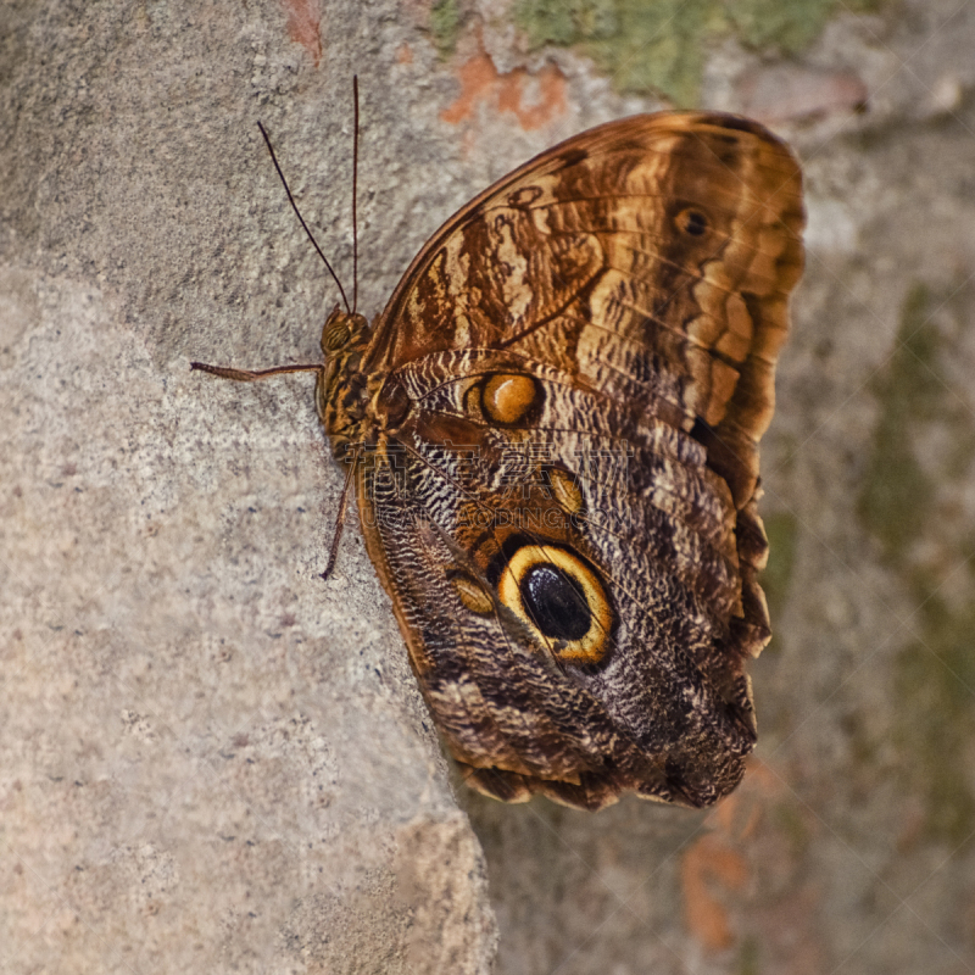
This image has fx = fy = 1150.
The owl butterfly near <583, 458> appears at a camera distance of 13.2 cm.
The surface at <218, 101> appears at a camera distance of 13.2 cm.
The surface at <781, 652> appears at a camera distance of 16.9 cm.
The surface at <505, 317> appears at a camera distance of 12.7 cm.
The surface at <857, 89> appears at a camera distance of 16.6 cm.
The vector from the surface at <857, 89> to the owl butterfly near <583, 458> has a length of 7.7 cm.
